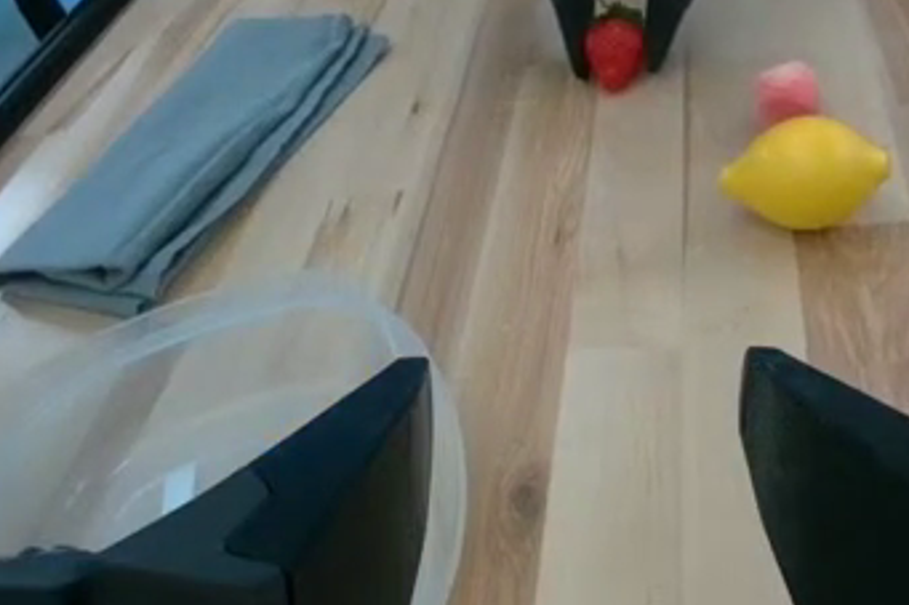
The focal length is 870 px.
To line the container at column 139, row 417 up with the gripper, the robot's other arm would have to move it in this image to the right.
The answer for where the yellow lemon is vertically in the image relative to the red strawberry at column 614, row 46 is down.
direction to move the yellow lemon to reach the red strawberry at column 614, row 46, left or right: left
In image terms, the vertical direction the container at column 139, row 417 must move to reach the yellow lemon is up.
